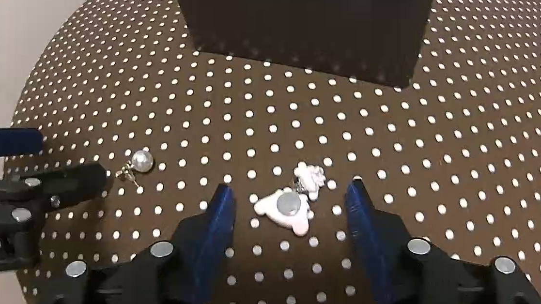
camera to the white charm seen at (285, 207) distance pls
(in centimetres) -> 11.9
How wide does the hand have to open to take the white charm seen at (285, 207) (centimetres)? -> 2.0
